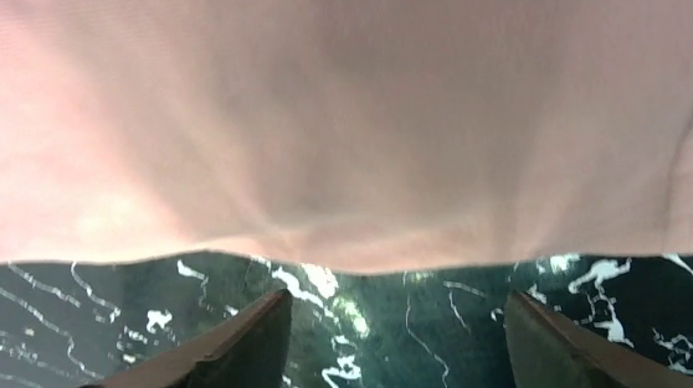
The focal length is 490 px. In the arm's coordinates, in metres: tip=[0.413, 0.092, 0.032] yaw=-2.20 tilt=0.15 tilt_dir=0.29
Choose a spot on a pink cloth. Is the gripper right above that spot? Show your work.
Pink cloth: pixel (363, 103)
Spot straight below the gripper: (406, 241)
Error right in the picture ≈ -0.011 m
Error up in the picture ≈ 0.053 m
Picture right, in the arm's axes = (cos(yaw), sin(yaw)) = (cos(-2.20), sin(-2.20)) = (-0.589, -0.808)
Picture up, in the arm's axes = (-sin(yaw), cos(yaw)) = (0.808, -0.589)
Move = error right * picture right + error up * picture up = -0.011 * (-0.589, -0.808) + 0.053 * (0.808, -0.589) = (0.049, -0.022) m
Goal = tip + move = (0.413, 0.092) + (0.049, -0.022) = (0.462, 0.070) m
Distance to move = sqrt(0.049^2 + (-0.022)^2) = 0.054 m
Lined up (within 0.02 m)? 0.054 >= 0.02, so no
